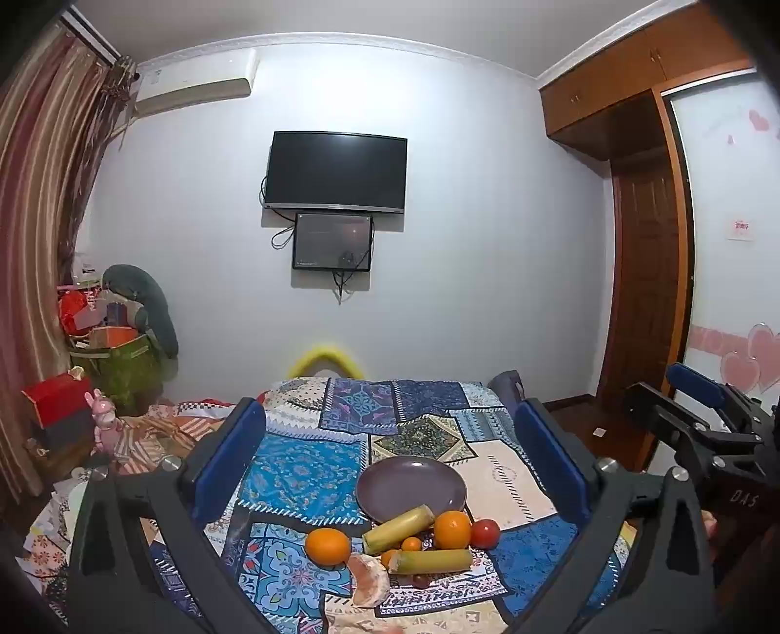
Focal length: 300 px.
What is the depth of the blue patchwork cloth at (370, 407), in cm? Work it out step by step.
Actual size ≈ 19.6 cm
Edge pixels: (324, 403), (395, 410)
Size in pixels = √((395 - 324)² + (410 - 403)²) = 71 px
Depth = focal length · actual size / size in pixels = 300 · 19.6 / 71 = 82.8 cm
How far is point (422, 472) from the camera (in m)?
0.516
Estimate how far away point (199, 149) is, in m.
1.266
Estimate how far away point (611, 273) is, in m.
1.878
